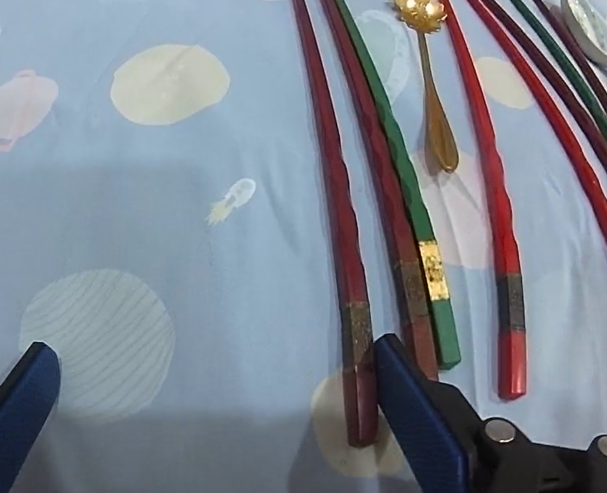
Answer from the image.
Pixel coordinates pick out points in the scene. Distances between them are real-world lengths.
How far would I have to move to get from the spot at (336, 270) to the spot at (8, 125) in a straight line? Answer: 0.137 m
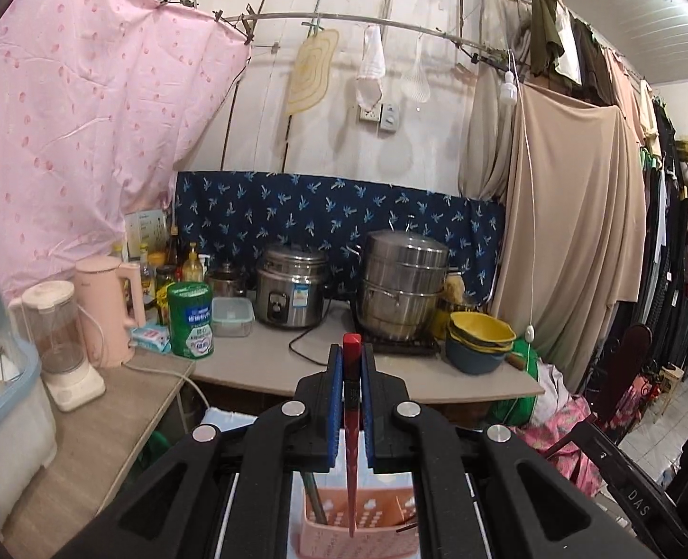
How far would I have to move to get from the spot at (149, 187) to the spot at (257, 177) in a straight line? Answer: 0.444 m
